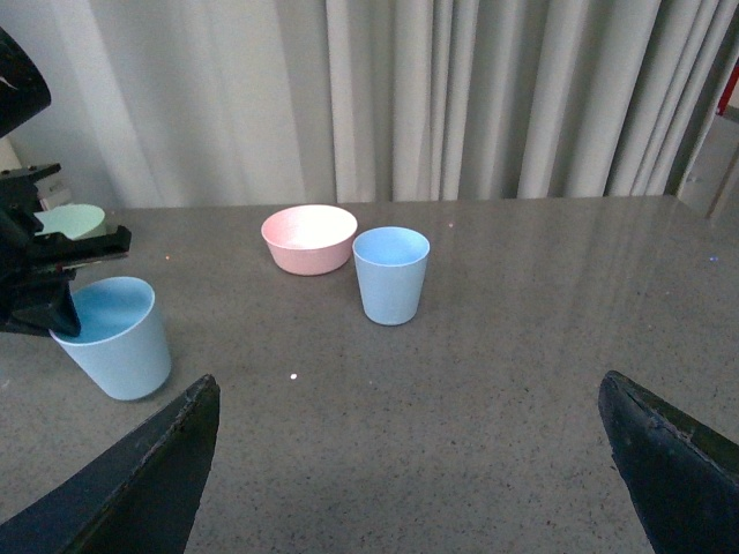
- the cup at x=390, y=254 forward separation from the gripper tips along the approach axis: 37.3 centimetres
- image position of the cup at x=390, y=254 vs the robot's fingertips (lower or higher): higher
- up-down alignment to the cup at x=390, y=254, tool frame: down by 15.5 centimetres
